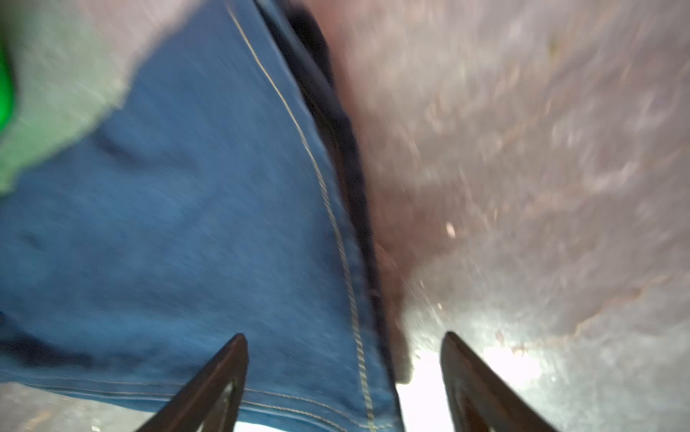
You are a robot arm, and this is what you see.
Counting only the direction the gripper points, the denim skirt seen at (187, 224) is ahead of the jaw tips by eight centimetres.
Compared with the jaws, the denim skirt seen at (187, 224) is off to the left.
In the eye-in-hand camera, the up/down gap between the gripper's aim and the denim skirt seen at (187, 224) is one centimetre up.
